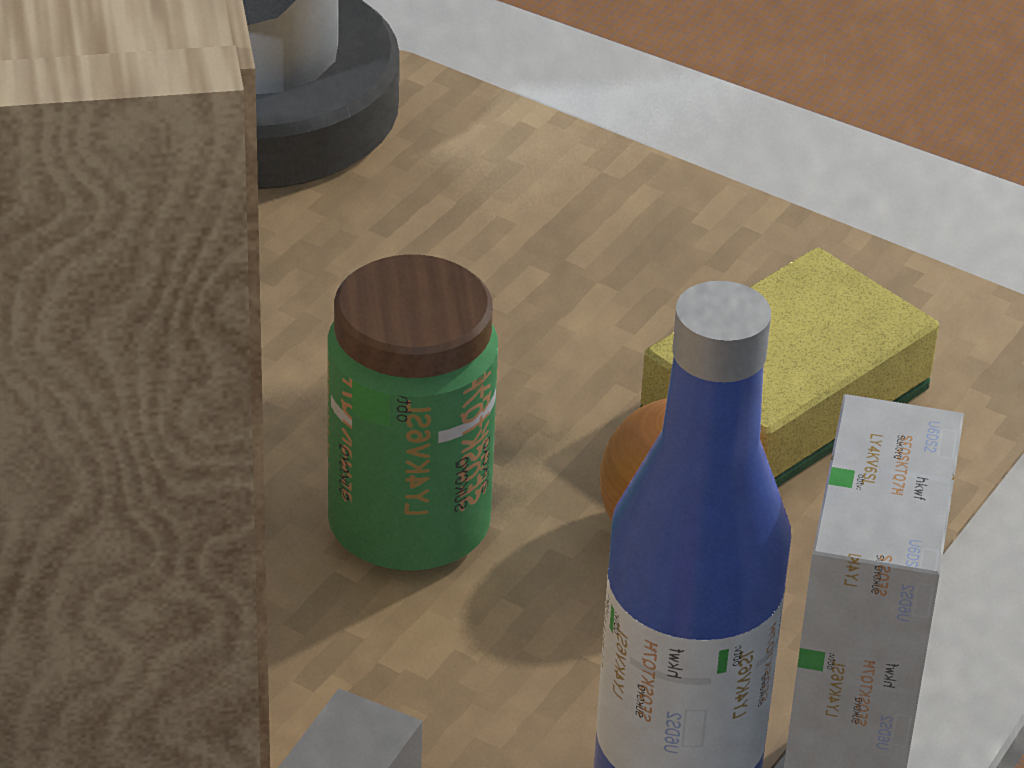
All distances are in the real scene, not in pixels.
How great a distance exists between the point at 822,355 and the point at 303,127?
269mm

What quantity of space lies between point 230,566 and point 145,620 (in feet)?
0.090

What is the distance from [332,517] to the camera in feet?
4.010

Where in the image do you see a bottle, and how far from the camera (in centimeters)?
(698, 558), 101.5 centimeters

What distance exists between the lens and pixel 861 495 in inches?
39.92

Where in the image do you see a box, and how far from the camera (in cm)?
(873, 585), 99.6 cm

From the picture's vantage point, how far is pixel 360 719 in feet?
3.587

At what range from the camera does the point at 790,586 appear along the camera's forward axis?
4.008 ft

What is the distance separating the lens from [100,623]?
2.601ft

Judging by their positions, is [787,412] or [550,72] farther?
[550,72]

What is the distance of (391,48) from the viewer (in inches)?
56.55

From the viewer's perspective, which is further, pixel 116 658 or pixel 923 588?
pixel 923 588

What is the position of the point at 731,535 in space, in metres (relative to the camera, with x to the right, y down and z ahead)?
(0.071, 0.049, 1.014)

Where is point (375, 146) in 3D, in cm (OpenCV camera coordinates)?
(-6.2, -10.9, 142.8)

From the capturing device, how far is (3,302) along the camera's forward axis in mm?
722

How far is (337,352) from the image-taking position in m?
1.170

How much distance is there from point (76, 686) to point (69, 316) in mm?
122

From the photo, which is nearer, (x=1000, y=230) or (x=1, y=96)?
(x=1, y=96)

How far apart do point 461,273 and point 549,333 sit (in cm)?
16.1
